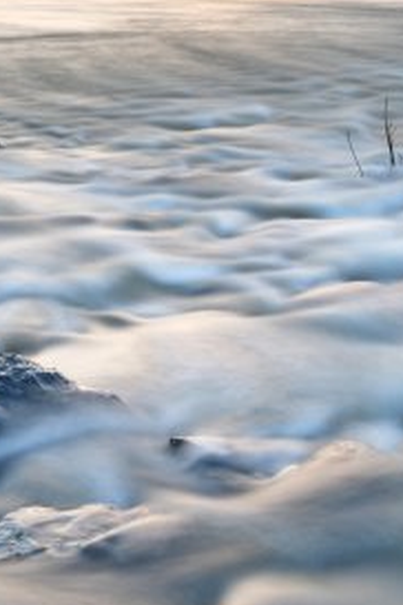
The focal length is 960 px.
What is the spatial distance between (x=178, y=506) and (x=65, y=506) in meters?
0.29

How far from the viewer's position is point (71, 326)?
384 cm

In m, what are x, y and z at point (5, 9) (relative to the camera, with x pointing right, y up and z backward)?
(-7.30, 10.88, -35.25)

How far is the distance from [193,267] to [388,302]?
1.10 m

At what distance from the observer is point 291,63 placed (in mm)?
15568

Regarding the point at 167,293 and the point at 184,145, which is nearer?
the point at 167,293

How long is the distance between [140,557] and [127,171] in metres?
5.22

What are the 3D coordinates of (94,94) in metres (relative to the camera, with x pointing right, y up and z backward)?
(-1.38, 2.67, -12.19)

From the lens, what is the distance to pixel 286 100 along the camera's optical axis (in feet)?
36.9

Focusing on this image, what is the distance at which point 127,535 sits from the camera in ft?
7.32

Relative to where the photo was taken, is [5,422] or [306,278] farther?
[306,278]

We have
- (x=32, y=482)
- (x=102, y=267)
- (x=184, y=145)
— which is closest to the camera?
(x=32, y=482)

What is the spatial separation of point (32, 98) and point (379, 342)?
361 inches

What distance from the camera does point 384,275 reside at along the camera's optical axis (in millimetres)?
4317

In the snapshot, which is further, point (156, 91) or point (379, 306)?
point (156, 91)

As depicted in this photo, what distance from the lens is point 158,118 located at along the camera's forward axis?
1006cm

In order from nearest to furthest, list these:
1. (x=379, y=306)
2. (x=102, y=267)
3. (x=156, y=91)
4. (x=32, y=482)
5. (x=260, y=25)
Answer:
(x=32, y=482) → (x=379, y=306) → (x=102, y=267) → (x=156, y=91) → (x=260, y=25)

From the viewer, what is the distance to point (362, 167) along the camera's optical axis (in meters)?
7.06

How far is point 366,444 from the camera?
107 inches

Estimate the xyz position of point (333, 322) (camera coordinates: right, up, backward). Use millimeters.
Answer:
(512, -75, -3728)

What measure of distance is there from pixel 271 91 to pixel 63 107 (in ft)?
8.92

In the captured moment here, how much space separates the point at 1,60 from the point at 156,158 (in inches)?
365

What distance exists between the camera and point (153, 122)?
9756 mm
